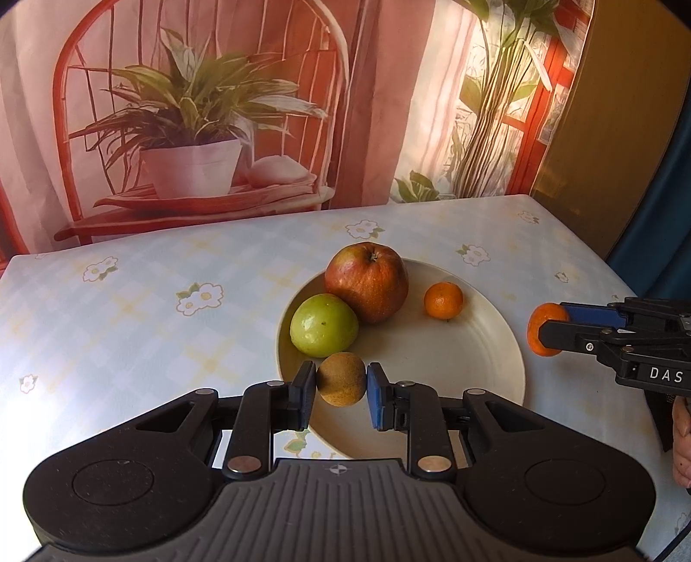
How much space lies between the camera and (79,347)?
21.5cm

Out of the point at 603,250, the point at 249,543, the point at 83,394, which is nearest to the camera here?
the point at 249,543

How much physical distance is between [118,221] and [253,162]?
9.11 inches

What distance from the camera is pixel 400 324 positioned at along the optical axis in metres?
0.274

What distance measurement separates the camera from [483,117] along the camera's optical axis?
482 mm

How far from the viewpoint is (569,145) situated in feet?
1.789

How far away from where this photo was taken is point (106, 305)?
252 millimetres

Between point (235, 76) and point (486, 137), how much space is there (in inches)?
17.91

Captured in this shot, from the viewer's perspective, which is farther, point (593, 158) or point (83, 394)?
point (593, 158)

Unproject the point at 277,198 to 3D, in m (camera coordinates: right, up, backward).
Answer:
(-0.094, 0.142, -0.474)

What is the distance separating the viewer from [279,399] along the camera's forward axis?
0.103m

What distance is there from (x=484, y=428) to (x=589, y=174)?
0.814 meters

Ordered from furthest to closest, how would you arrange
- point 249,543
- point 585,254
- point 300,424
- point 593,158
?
point 593,158, point 585,254, point 300,424, point 249,543

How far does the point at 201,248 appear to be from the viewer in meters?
0.322

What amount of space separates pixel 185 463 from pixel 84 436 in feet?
0.675

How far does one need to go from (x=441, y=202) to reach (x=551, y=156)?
0.402m

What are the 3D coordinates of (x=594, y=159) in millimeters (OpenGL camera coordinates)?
(603, 311, -535)

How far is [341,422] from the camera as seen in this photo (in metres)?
0.207

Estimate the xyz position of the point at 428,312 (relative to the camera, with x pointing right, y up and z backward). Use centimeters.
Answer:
(7.9, -1.9, -27.8)

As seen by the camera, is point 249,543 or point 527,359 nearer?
point 249,543

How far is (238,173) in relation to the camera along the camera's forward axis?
420 millimetres

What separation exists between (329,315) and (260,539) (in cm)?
18.3
